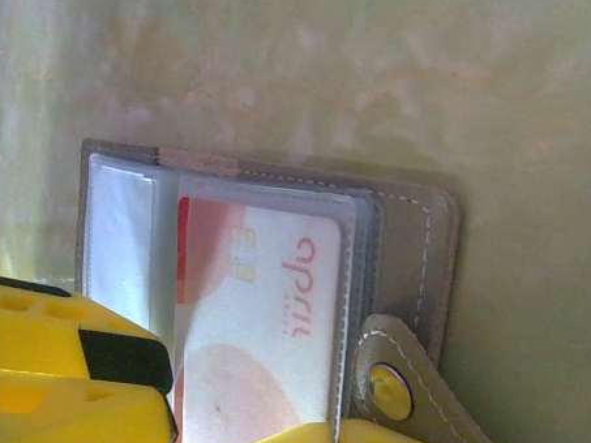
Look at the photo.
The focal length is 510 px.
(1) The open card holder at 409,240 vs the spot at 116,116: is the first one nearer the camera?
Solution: Yes
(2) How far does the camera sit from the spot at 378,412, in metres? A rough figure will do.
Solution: 0.08 m
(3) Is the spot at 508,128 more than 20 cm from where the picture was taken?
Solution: No
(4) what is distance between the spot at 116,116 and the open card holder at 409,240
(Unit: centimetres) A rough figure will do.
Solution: 14 cm
